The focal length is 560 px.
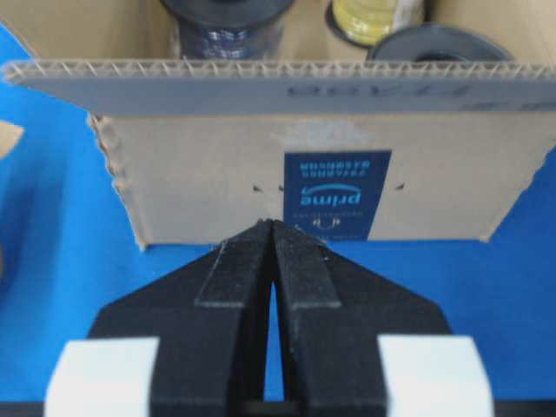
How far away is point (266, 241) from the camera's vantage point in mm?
140

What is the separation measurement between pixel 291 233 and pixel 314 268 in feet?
0.089

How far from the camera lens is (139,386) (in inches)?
3.06

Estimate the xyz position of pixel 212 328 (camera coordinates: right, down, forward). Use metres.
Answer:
(-0.010, 0.018, 0.091)

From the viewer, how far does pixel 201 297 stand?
102 millimetres

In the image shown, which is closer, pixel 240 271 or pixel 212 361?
pixel 212 361

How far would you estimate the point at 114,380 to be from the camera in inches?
3.07

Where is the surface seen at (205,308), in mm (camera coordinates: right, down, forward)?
(-12, 16, 97)

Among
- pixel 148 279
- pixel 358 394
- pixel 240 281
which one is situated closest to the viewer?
pixel 358 394

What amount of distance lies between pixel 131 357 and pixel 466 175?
0.746 feet

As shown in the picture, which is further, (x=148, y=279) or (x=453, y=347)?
(x=148, y=279)

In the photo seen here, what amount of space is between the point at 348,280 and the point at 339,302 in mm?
12

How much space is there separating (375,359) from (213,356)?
2.4 centimetres

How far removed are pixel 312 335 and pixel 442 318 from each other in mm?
21

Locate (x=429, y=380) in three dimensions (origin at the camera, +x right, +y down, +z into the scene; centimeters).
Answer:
(2.1, 2.3, 7.8)

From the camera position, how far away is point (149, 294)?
0.103m

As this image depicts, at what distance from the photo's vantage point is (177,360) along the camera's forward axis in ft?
0.264

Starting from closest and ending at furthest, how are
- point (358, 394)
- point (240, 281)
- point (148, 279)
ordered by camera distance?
point (358, 394)
point (240, 281)
point (148, 279)

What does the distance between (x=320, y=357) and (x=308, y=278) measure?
0.029 m

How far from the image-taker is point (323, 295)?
0.335 feet

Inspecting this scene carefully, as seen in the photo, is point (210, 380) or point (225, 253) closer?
point (210, 380)

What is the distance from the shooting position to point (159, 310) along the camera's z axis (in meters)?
0.095

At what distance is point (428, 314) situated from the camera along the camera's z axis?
0.092 m
